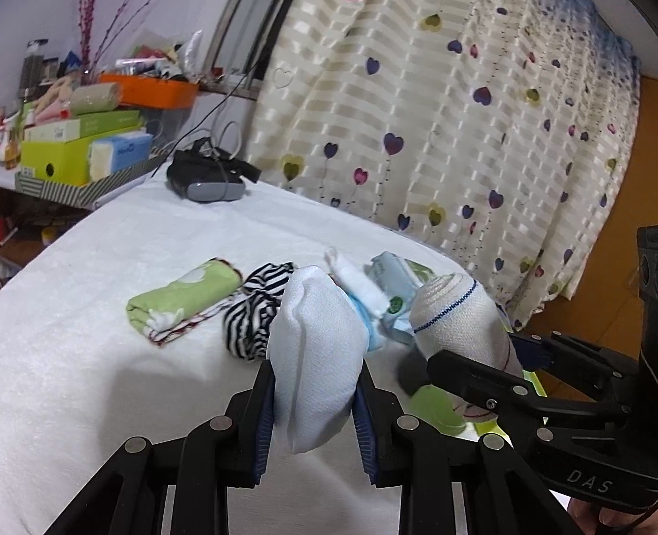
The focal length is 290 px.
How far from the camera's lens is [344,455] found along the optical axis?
0.188 meters

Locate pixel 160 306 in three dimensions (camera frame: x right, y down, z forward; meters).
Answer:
(-0.132, 0.028, 0.197)

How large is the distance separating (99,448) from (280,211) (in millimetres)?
480

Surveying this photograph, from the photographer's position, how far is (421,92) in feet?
2.195

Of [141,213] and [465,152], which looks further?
[465,152]

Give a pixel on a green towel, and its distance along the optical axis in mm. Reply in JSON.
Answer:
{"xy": [185, 297], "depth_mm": 217}

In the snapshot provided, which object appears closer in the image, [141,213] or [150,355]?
[150,355]

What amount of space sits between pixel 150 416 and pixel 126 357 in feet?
0.188

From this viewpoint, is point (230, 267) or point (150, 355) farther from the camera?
point (230, 267)

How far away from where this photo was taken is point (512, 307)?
1047mm

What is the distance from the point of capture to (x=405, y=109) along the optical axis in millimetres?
714

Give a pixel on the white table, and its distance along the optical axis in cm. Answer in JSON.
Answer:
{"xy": [77, 388], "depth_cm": 13.5}

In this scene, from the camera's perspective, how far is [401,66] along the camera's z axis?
2.148ft

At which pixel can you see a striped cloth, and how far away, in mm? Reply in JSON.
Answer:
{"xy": [255, 313], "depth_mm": 245}

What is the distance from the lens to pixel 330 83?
639 mm

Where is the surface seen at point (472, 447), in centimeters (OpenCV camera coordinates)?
(4.4, 5.2, 6.5)

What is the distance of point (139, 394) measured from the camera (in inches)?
6.35

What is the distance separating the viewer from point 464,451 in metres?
0.065

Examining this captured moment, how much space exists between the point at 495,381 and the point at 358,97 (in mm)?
759

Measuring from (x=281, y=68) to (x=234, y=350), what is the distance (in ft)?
2.071
